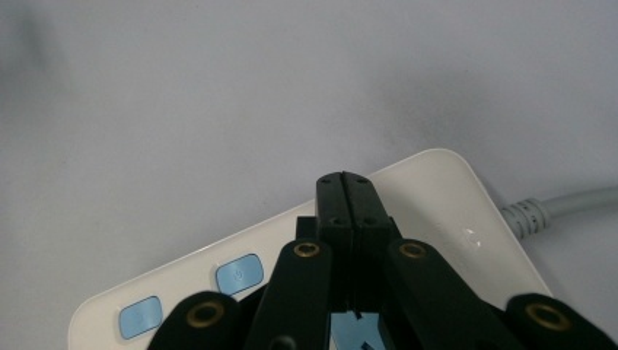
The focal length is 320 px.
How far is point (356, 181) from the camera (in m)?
0.098
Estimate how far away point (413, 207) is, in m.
0.110
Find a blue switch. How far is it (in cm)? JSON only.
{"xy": [241, 273], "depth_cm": 11.6}
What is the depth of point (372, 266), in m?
0.074
